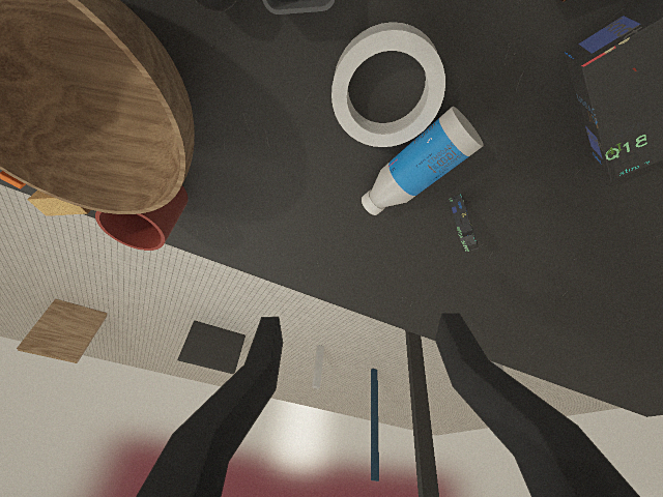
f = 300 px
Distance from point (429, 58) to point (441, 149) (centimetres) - 8.0 cm
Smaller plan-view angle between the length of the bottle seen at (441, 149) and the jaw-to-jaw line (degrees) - 51 deg
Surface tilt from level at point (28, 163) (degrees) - 80 deg
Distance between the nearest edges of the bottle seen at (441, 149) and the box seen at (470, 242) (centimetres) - 5.7 cm
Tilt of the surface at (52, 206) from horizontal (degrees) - 0 deg
